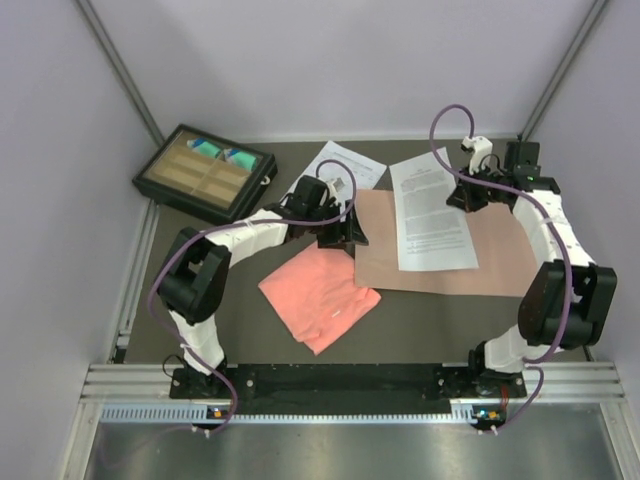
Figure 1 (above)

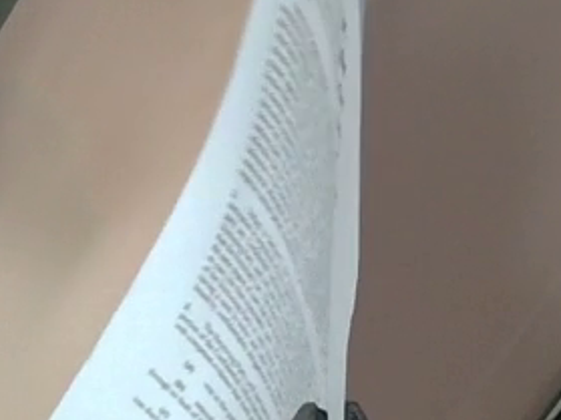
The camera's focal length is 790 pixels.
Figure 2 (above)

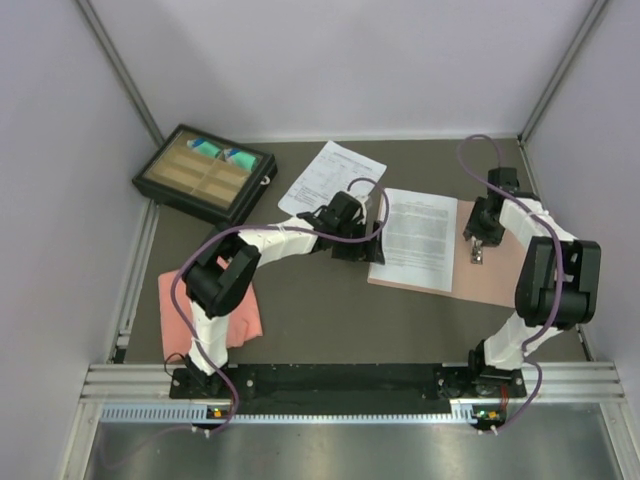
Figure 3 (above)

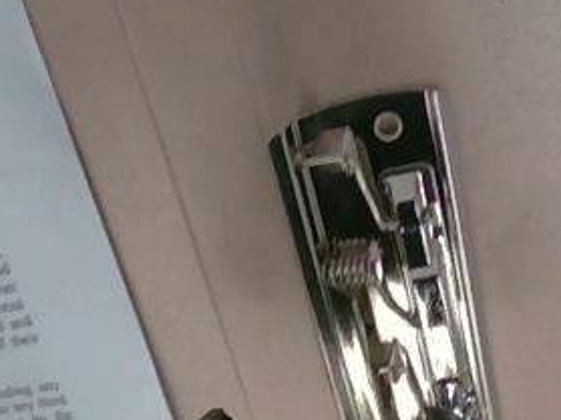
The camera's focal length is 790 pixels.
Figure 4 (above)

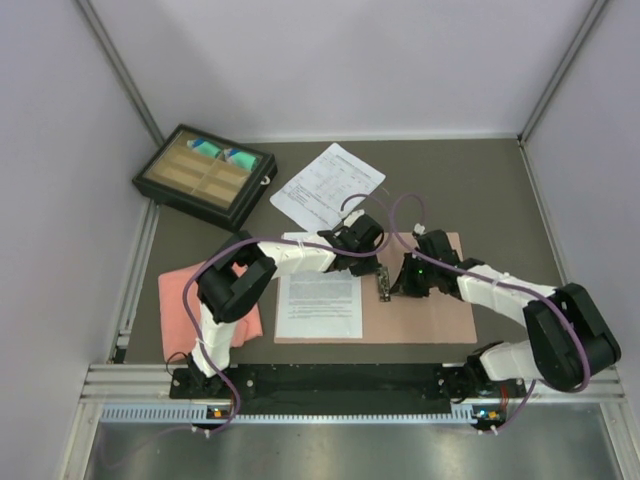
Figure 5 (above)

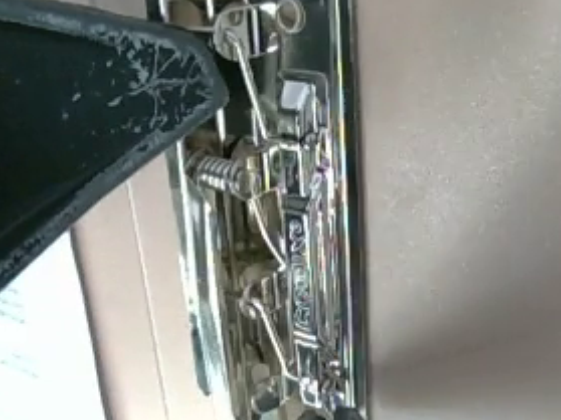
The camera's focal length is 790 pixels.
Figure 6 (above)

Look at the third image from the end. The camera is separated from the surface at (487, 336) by 17 cm.
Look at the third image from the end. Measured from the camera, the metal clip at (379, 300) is 17 cm away.
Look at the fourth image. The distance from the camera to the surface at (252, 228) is 17 cm.
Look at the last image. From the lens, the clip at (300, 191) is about 14 cm away.
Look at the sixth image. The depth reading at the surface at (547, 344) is 12 cm.
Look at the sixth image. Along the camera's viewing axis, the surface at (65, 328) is 20 cm out.
